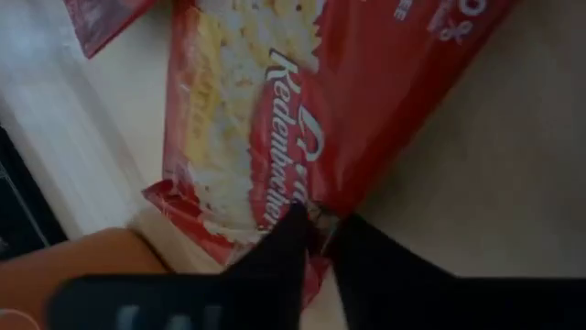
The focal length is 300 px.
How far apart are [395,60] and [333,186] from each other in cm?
3.9

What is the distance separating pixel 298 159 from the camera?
0.098 meters

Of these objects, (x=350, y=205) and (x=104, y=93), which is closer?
(x=350, y=205)

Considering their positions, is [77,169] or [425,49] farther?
[77,169]

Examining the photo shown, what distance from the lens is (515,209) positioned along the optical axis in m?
0.072

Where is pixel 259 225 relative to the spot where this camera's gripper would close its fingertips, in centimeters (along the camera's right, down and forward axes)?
(-2.5, 0.4, 1.3)

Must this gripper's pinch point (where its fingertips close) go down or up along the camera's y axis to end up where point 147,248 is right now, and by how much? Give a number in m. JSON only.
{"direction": "down", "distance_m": 0.042}

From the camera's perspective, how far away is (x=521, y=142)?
6.7cm

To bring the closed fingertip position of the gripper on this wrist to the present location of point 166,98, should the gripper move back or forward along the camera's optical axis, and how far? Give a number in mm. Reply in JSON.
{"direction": "forward", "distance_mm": 26}

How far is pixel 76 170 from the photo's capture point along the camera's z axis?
9.80 inches

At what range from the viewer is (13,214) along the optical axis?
0.373 meters

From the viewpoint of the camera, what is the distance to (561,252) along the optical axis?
0.069 meters

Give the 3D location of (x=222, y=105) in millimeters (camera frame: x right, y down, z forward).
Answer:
(-28, -24, 115)

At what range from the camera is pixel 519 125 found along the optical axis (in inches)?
2.58

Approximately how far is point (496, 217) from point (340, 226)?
41 mm

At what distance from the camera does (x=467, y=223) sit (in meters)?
0.080

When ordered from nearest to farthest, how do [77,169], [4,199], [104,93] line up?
1. [104,93]
2. [77,169]
3. [4,199]

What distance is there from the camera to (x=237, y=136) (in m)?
0.114

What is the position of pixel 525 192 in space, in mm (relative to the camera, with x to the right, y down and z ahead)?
(54, 6, 70)

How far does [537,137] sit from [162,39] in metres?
0.142

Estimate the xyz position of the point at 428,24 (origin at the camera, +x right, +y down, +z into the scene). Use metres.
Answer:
(0.030, -0.032, 0.065)

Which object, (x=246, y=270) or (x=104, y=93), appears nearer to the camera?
(x=246, y=270)

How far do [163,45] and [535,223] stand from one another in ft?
0.495

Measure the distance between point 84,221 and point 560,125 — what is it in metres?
0.354

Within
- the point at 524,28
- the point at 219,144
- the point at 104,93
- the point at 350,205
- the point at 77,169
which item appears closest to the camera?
the point at 524,28

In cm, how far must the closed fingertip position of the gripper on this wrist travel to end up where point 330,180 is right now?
2.4

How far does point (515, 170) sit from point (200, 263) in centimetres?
17.2
